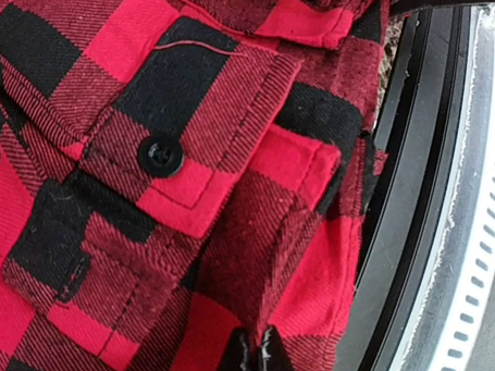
Query: What gripper opening do I need for the black button at 160,152 in centimetres? Number only.
Result: 1.1
Query: Distance of the black button at 160,152 from the lens in centimetres? Number only.
Result: 9.1
Query: What's the distance to the cloth at 143,59 from the camera position in centimetres? Number only.
Result: 10.3
